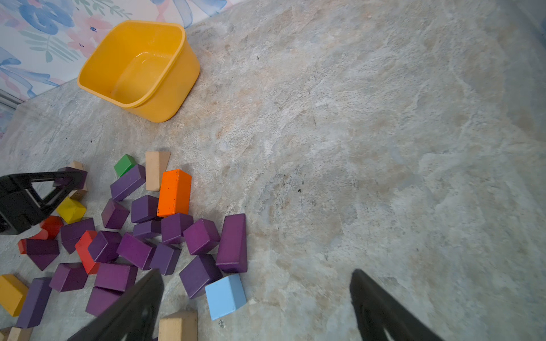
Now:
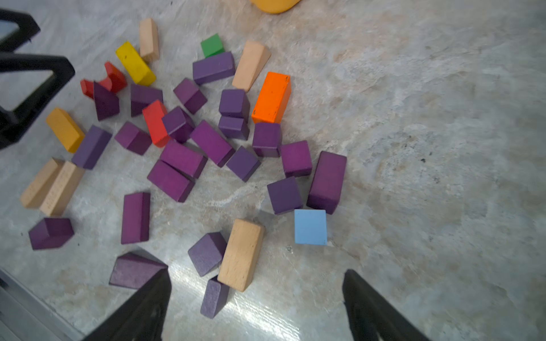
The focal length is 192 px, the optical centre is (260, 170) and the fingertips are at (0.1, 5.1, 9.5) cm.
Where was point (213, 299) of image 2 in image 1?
out of view
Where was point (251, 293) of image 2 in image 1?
out of view
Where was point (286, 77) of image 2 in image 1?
[177, 171]
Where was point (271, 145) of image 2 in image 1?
[176, 234]
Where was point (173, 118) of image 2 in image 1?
[96, 244]
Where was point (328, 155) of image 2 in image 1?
[230, 218]
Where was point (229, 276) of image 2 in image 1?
out of view
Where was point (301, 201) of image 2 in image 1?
[208, 276]
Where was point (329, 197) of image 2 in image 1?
[230, 261]
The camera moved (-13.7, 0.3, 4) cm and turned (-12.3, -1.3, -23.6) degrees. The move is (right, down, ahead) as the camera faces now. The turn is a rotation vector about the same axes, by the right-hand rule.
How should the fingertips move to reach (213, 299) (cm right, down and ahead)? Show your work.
Match in image 1: out of view, so can't triangulate
Depth ≈ 21.1 cm
Right of the camera ≈ -5.2 cm
Down from the camera ≈ 13.2 cm
Offset = (right, down, depth) − fingertips = (-5.2, 13.2, 21.1) − (0.1, 5.1, 9.5) = (-5.3, 8.1, 11.6) cm
Is that point where the fingertips would close? no
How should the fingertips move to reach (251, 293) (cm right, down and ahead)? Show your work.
Match in image 1: out of view, so can't triangulate
Depth ≈ 23.2 cm
Right of the camera ≈ -1.1 cm
Down from the camera ≈ 13.9 cm
Offset = (right, down, depth) − fingertips = (-1.1, 13.9, 23.2) − (0.1, 5.1, 9.5) = (-1.2, 8.8, 13.7) cm
Is that point where the fingertips would close? no
